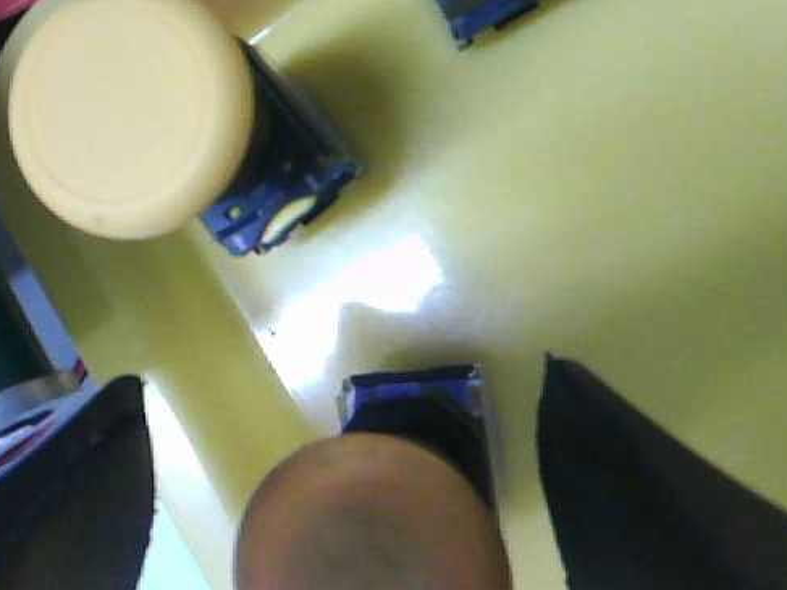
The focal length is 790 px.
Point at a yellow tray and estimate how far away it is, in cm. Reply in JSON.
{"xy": [613, 186], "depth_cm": 17.1}
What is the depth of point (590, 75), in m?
0.173
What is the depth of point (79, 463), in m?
0.088
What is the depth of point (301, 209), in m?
0.149
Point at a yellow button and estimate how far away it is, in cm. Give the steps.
Position in the image: (133, 84)
Edge pixels: (41, 199), (217, 23)
Size in the image = sqrt((217 - 41)^2 + (199 - 23)^2) = 249 px
Actual size ≈ 3.7 cm
Depth = focal length * actual size / size in the image = 790 * 3.7 / 249 = 11.7 cm
